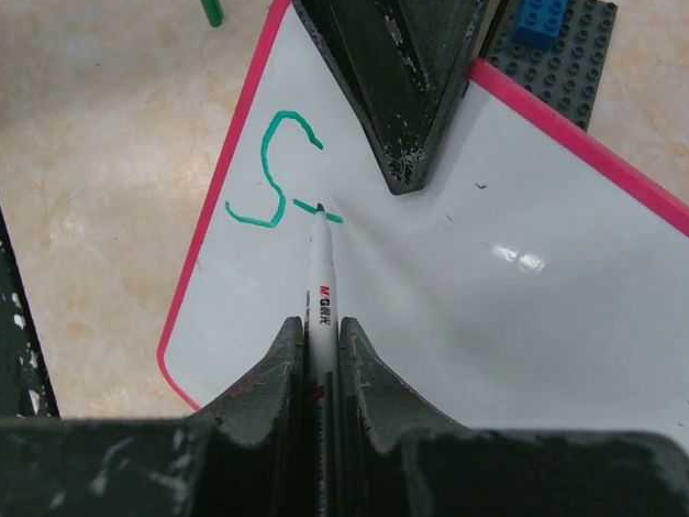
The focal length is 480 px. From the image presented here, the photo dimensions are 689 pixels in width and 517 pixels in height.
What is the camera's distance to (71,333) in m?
0.353

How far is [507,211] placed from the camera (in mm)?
161

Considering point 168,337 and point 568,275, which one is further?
point 168,337

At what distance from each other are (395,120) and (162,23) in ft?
1.108

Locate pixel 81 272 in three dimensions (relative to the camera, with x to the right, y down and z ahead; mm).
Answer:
(-202, 11, 362)

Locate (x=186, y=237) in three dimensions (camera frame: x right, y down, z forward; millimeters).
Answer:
(-123, -17, 368)

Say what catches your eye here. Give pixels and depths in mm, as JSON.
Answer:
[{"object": "short green stroke", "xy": [319, 210], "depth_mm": 183}, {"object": "white marker", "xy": [322, 277], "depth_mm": 148}, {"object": "blue block", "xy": [540, 20], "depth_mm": 374}]

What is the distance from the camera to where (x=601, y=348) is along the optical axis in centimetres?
16.4

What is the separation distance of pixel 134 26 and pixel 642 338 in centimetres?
43.1

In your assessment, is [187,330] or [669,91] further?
[669,91]

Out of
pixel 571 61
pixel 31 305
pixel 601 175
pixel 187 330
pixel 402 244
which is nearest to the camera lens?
pixel 601 175

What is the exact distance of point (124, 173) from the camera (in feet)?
1.236

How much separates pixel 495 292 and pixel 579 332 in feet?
0.103

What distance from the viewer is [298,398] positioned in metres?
0.083

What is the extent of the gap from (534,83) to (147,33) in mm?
325

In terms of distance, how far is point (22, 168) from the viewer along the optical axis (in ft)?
1.233

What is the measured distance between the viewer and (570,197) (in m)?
0.149

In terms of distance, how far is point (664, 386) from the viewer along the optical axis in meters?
0.159
